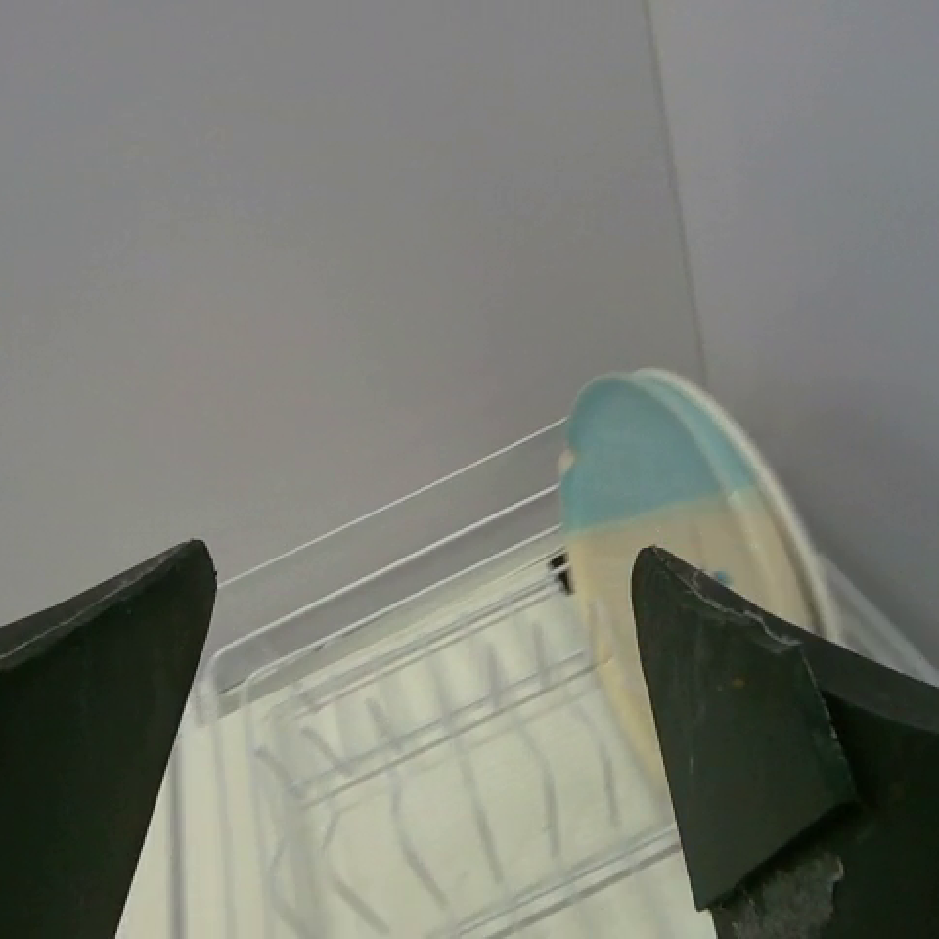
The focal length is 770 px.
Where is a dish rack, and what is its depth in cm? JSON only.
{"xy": [415, 763], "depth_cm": 44.8}
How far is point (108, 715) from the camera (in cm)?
10.7
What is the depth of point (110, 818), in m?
0.11
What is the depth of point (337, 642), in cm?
53.3
